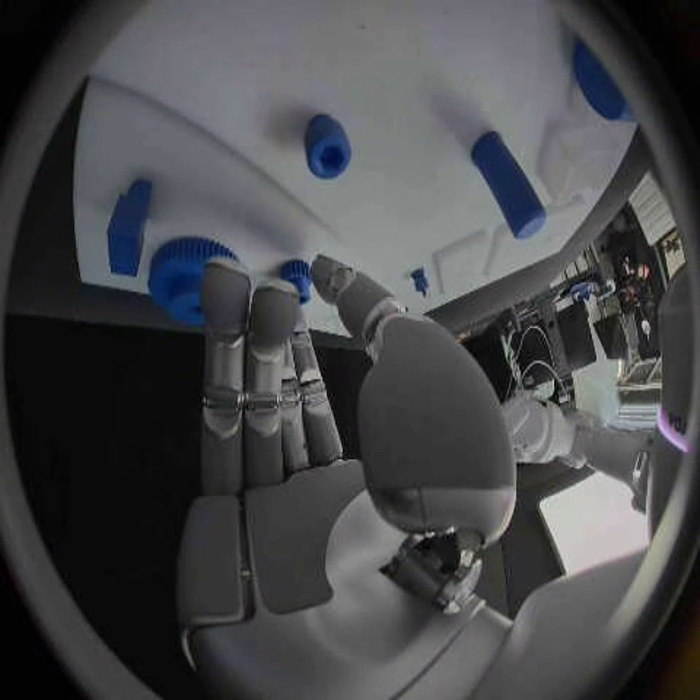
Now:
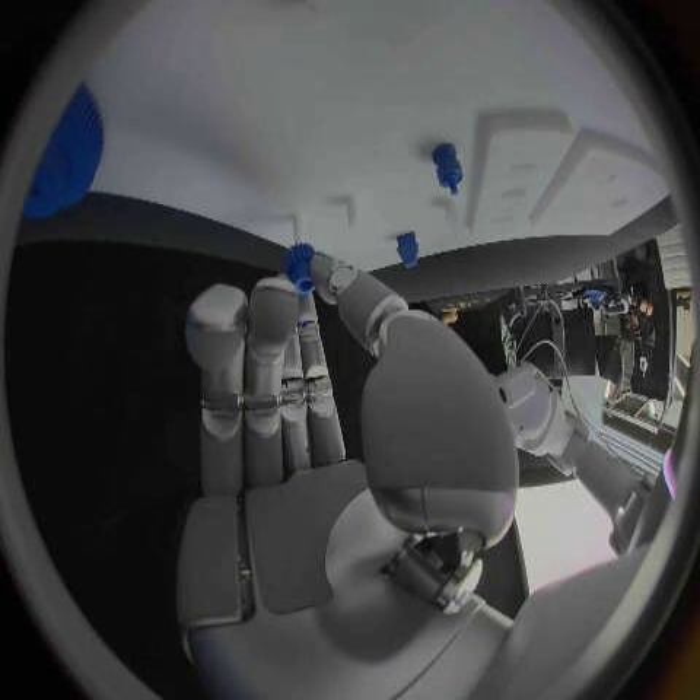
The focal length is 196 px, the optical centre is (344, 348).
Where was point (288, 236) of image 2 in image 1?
[326, 326]
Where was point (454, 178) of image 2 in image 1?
[424, 287]
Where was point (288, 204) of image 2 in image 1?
[330, 311]
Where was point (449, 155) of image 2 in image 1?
[420, 274]
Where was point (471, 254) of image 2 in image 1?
[452, 304]
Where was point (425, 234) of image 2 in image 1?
[414, 306]
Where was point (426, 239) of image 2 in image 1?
[416, 308]
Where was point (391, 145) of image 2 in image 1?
[389, 277]
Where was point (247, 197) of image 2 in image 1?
[308, 311]
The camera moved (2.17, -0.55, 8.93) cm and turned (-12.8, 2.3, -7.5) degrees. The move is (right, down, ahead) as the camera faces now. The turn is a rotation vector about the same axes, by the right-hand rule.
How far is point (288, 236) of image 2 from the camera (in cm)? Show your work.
Match in image 1: (326, 326)
Lens distortion: too large to triangulate
Depth ≈ 15.3 cm
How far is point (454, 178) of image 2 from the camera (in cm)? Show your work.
Match in image 1: (424, 287)
Lens distortion: too large to triangulate
Depth ≈ 7.7 cm
